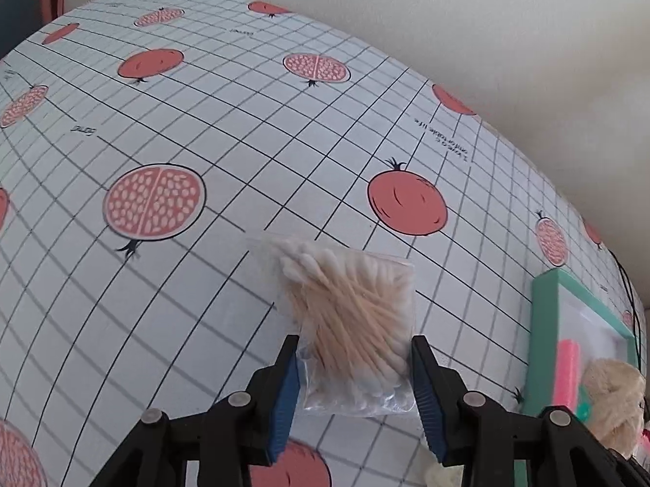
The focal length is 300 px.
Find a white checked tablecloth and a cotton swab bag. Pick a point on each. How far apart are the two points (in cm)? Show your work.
White checked tablecloth: at (219, 128), depth ≈ 19.2 cm
Cotton swab bag: at (350, 322), depth ≈ 11.5 cm
Gap across the image ≈ 16.1 cm
Depth gap = 19.2 − 11.5 = 7.7 cm
Distance = √(gap across the image² + depth gap²) = √(16.1² + 7.7²) = 17.8 cm
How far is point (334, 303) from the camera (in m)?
0.117
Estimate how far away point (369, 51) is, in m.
0.311
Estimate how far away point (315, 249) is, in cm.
12.3
